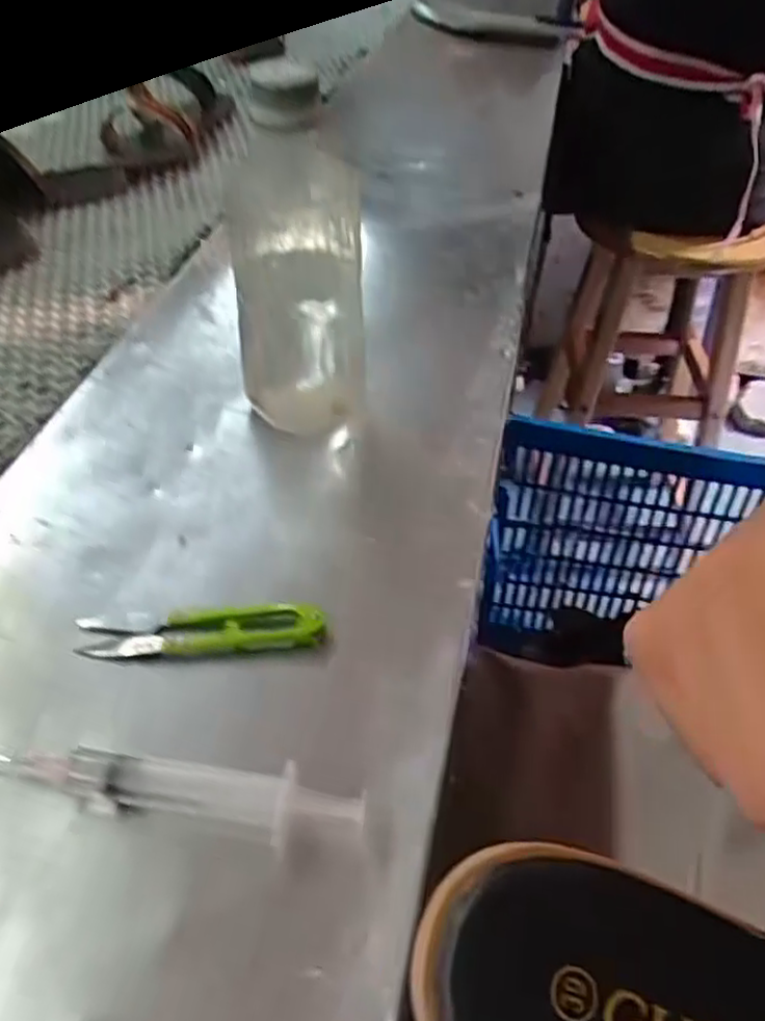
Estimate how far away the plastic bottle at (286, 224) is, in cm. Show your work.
Endpoints: (288, 58), (300, 436)
Actual size: about 19.1 cm
Apparent size = sqrt((300 - 288)^2 + (436 - 58)^2) = 378 px
Focal length: about 740 px
Distance = focal length * actual size / apparent size = 740 * 19.1 / 378 = 37.4 cm
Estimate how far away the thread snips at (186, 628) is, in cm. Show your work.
Endpoints: (76, 649), (327, 631)
Actual size: about 10.7 cm
Apparent size = sqrt((327 - 76)^2 + (649 - 631)^2) = 252 px
Distance = focal length * actual size / apparent size = 740 * 10.7 / 252 = 31.4 cm
